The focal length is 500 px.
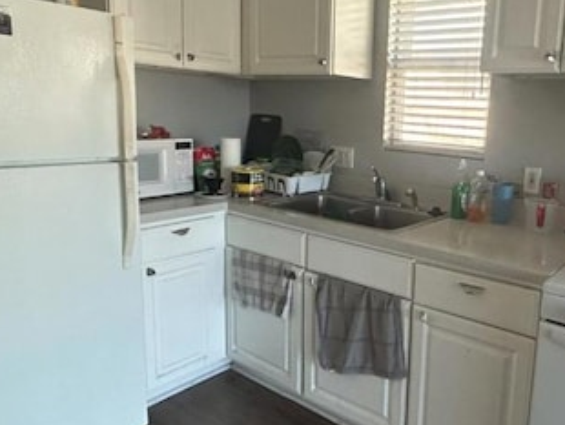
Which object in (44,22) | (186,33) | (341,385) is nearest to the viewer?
(44,22)

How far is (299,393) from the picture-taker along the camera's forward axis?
2329 millimetres

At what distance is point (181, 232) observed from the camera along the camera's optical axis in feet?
7.77

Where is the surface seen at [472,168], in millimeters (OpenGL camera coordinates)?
(908, 207, -2232)

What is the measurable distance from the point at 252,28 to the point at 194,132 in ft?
2.23

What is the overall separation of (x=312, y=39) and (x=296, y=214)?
86cm

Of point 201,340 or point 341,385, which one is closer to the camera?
point 341,385

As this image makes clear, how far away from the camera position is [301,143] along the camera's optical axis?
295cm

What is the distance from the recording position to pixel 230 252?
2.53 m

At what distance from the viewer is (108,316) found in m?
2.08

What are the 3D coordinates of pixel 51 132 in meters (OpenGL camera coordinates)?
(-0.72, 0.27, -1.83)

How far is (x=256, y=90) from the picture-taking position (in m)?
3.17

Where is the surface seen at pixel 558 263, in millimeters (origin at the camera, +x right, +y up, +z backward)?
(908, -170, -1501)

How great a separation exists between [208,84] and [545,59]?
1932 millimetres

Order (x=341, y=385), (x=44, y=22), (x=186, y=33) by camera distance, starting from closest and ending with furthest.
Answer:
(x=44, y=22)
(x=341, y=385)
(x=186, y=33)

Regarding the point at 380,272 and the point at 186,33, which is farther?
the point at 186,33

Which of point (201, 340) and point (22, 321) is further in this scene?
point (201, 340)

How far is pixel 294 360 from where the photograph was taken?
2.30m

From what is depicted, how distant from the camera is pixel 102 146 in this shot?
194cm

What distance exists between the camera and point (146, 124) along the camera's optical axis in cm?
281

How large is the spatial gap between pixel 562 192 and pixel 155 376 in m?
1.96

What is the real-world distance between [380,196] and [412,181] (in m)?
0.19

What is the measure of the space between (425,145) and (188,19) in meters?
1.30
